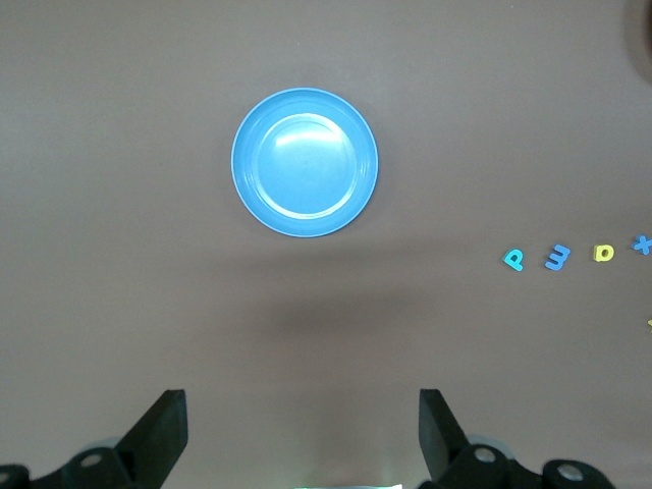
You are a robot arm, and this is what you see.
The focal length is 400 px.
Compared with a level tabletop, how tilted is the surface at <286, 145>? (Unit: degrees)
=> 1 deg
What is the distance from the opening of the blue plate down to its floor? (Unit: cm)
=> 1.7 centimetres
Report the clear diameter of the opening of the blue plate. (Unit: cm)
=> 18.5 centimetres
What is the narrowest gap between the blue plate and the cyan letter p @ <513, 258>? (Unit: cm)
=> 21.7 centimetres
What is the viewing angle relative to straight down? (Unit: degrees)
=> 11 deg
